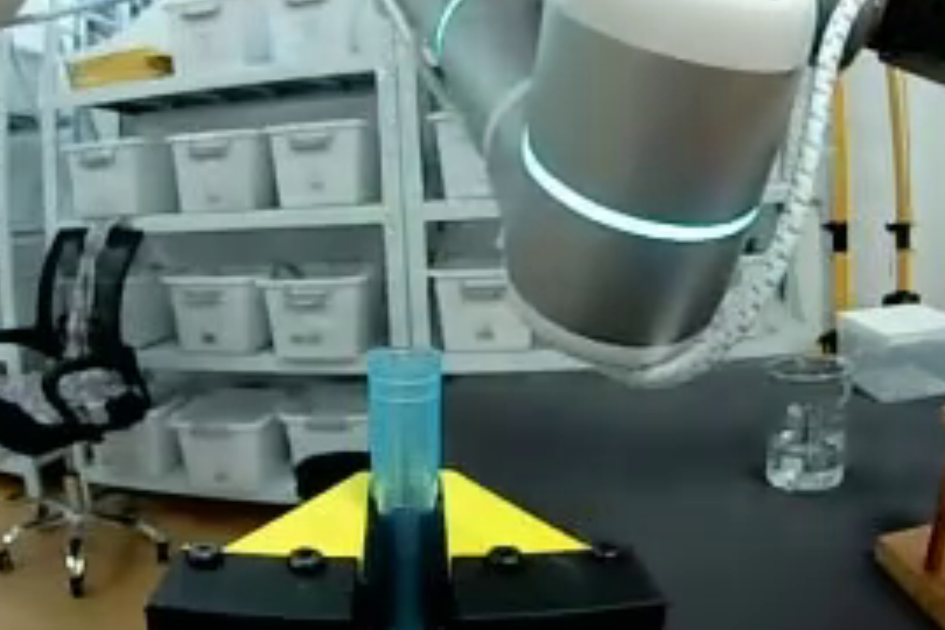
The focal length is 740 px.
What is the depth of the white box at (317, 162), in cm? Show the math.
Physical size ≈ 29.0 cm
Endpoints: (274, 162), (376, 162)
Size in pixels = 376 − 274 = 102 px
Depth = focal length × physical size ÷ size in pixels = 740 × 29.0 ÷ 102 = 210.4 cm
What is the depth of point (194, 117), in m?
2.585
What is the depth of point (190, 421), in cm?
209.5
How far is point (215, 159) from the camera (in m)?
2.109
